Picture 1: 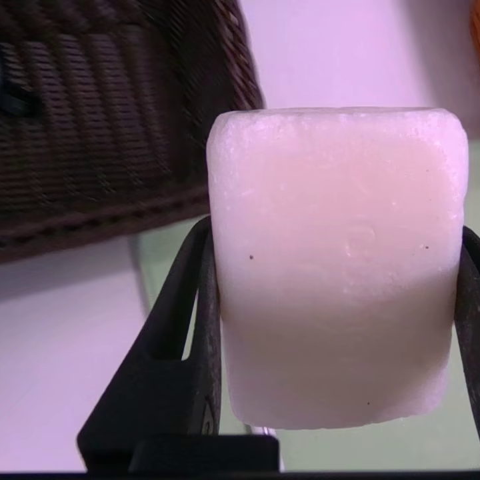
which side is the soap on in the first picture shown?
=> right
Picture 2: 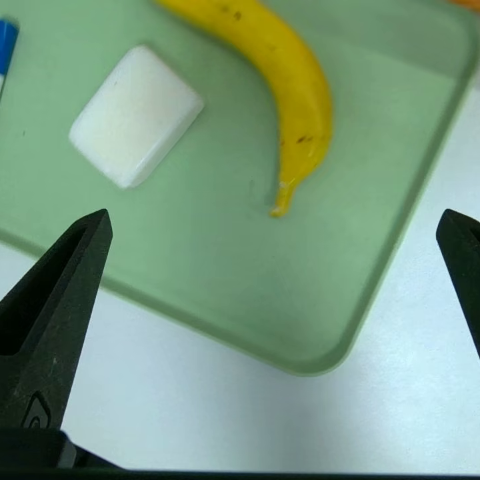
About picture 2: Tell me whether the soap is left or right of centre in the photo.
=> left
